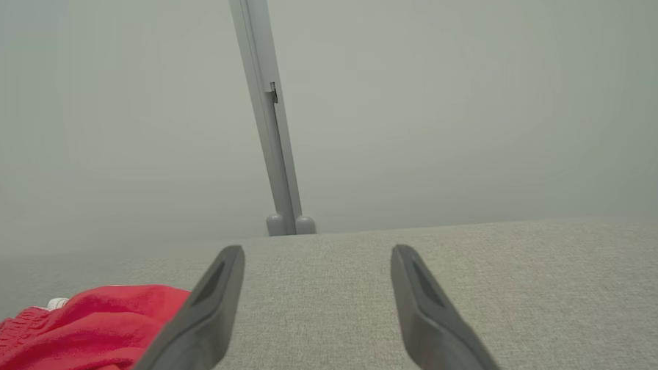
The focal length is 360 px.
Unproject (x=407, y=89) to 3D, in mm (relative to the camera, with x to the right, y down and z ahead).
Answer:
(128, -157, 628)

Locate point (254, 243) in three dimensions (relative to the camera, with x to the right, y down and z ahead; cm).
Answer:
(-9.2, 7.1, 43.1)

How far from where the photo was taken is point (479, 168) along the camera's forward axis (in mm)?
674

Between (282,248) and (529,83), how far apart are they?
1.587 feet

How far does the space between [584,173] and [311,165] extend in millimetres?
487

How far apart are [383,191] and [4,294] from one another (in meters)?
0.589

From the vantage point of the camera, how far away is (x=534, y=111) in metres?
0.626

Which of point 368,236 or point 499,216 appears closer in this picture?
point 368,236

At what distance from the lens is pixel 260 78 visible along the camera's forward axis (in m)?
0.656

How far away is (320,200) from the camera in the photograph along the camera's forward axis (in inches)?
28.64

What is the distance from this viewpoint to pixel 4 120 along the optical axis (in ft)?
2.347

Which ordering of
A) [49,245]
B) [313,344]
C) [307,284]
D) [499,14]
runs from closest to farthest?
[313,344] < [307,284] < [499,14] < [49,245]

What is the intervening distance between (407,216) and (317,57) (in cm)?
34.0

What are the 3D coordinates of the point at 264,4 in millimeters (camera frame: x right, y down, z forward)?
(-103, -284, 595)

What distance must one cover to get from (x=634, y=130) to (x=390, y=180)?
1.330 feet

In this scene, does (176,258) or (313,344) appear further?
(176,258)

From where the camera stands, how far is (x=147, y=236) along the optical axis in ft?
2.655

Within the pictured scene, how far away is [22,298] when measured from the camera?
360 millimetres

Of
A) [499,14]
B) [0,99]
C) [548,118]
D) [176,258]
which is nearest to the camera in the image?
[176,258]

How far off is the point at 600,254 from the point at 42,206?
1.025 m

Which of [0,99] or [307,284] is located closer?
[307,284]

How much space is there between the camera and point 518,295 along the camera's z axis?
292mm

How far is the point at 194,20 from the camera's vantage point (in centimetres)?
62.4
